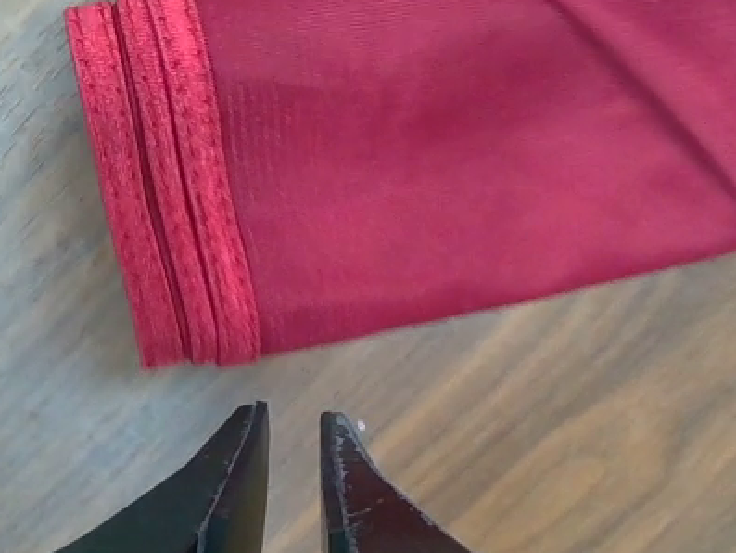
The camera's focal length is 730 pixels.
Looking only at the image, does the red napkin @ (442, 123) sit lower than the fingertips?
No.
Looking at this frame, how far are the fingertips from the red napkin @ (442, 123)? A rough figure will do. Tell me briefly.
About 68 millimeters from the red napkin @ (442, 123).
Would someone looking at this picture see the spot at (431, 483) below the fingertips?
Yes.
